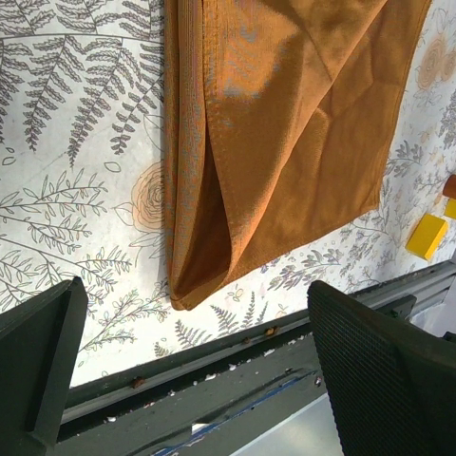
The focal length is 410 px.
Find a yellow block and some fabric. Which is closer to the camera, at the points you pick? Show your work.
Yellow block: at (430, 230), depth ≈ 49.3 cm
Fabric: at (285, 70), depth ≈ 21.3 cm
Compare the depths: 21.3 < 49.3
Answer: fabric
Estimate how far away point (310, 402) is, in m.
0.494
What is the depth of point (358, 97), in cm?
29.3
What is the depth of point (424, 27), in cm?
31.9
